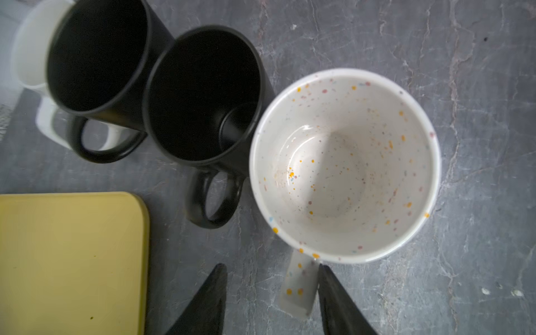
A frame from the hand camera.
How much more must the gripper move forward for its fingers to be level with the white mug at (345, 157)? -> 10 centimetres
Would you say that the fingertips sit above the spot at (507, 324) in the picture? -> yes
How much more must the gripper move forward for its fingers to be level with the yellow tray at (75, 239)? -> 11 centimetres
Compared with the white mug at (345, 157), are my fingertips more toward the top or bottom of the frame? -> bottom
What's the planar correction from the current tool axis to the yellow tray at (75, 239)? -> left: 24 centimetres and down: 9 centimetres
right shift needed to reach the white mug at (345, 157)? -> yes
